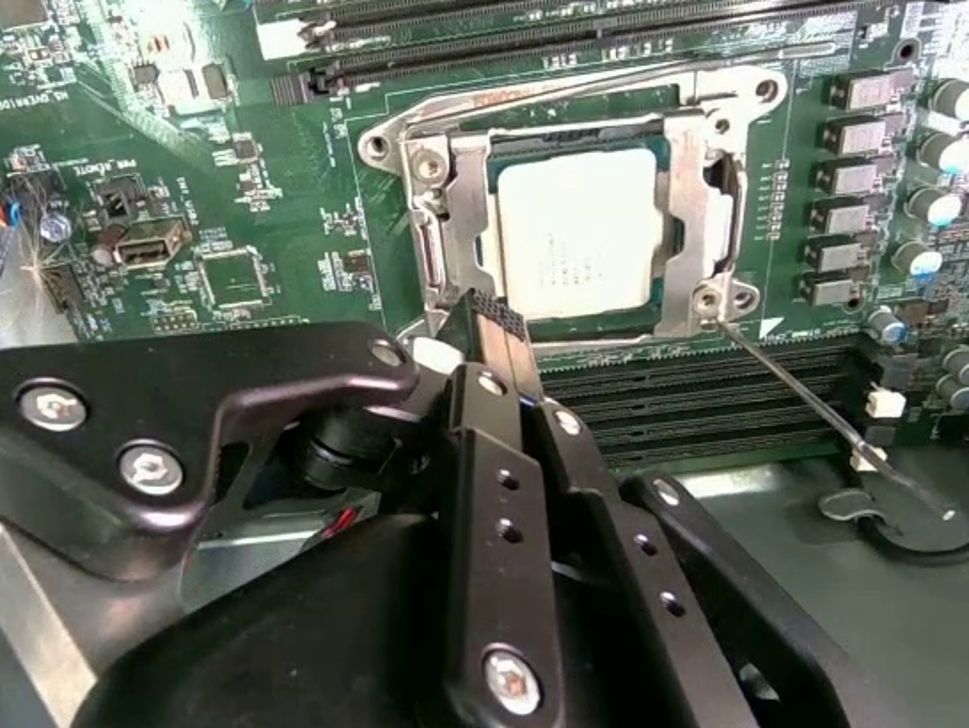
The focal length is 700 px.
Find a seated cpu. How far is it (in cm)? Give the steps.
Pixel: (575, 219)
Edge pixels: (497, 243), (663, 226)
Size in pixels = √((663 − 497)² + (243 − 226)²) = 167 px
Actual size ≈ 4.2 cm
Distance from the camera = focal length × actual size ÷ size in pixels = 700 × 4.2 ÷ 167 = 17.6 cm
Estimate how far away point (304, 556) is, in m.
0.078
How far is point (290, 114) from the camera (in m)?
0.168
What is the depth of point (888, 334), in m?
0.194
